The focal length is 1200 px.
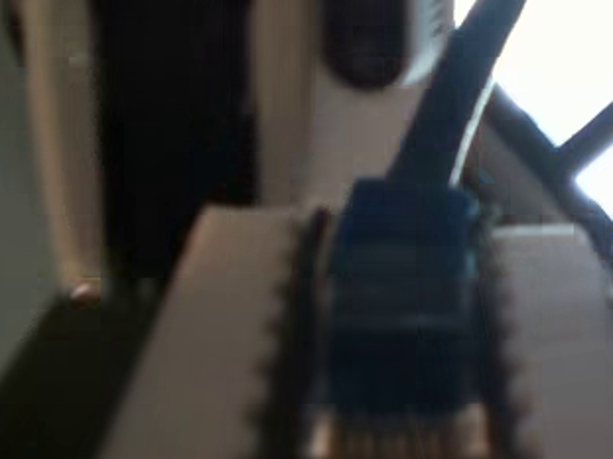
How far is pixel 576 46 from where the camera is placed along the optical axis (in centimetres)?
271.9

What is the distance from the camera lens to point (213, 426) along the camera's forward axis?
0.278 feet

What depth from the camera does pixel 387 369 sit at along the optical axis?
10.2 centimetres

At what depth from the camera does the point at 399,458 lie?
0.333ft

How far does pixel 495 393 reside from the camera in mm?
94

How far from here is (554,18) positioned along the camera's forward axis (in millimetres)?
2722

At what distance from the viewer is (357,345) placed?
4.11 inches

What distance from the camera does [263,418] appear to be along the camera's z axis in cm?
8.6

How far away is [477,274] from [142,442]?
3.9cm

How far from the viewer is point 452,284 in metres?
0.11

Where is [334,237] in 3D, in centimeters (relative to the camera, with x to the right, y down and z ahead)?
(0.3, 0.1, 11.7)

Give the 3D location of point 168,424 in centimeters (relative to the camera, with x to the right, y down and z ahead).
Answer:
(-1.0, 1.4, 8.5)

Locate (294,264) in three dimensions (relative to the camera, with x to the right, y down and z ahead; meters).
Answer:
(-0.001, 0.003, 0.109)
